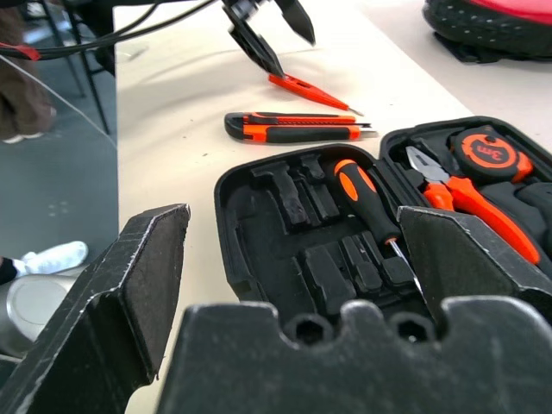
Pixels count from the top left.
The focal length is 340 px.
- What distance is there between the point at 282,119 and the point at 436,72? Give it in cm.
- Roughly 23.8 cm.
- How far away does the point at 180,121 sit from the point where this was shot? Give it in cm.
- Roughly 37.3 cm.
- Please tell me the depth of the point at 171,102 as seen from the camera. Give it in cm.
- Roughly 39.6 cm.
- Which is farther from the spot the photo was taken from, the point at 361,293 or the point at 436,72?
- The point at 436,72.
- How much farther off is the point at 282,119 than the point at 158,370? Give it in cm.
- Roughly 28.1 cm.
